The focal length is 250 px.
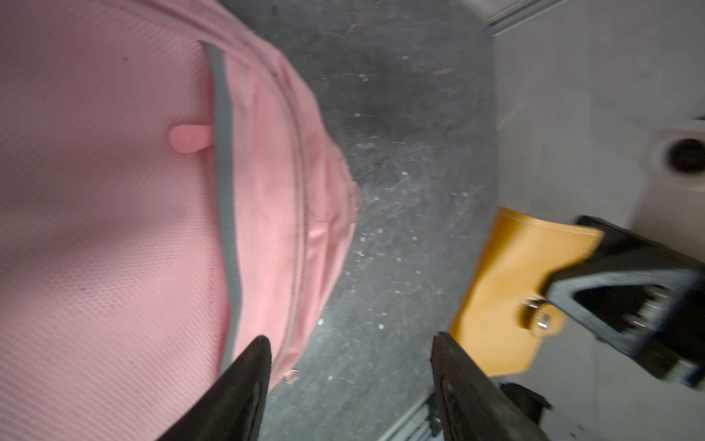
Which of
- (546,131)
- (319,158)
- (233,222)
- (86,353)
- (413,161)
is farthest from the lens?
(546,131)

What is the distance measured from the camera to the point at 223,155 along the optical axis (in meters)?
0.140

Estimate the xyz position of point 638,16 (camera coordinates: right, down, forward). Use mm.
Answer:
(568, -378, 476)

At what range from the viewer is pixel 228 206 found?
0.471ft

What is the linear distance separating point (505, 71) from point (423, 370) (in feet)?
2.347

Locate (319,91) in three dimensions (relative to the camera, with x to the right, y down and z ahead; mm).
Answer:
(-40, -146, 294)

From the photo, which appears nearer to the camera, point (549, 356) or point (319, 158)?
point (319, 158)

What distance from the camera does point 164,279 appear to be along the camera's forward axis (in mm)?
124

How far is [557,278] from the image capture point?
0.465 feet

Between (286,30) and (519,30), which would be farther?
(519,30)

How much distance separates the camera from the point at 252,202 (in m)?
0.154

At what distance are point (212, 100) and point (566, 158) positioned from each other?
0.756 m

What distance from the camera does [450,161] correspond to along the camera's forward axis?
492 mm

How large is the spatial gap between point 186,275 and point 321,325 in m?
0.206

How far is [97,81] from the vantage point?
10.6cm

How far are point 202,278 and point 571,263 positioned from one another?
0.682ft

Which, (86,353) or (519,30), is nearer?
(86,353)

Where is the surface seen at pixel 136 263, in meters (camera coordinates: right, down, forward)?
(-0.100, 0.019, 0.116)

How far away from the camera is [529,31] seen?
1.992 feet

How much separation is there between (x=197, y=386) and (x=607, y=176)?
0.788 m

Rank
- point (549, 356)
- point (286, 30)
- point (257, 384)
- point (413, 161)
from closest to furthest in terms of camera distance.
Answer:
point (257, 384)
point (286, 30)
point (413, 161)
point (549, 356)

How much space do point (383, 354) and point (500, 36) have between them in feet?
2.519

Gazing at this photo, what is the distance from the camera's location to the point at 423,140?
0.433 meters
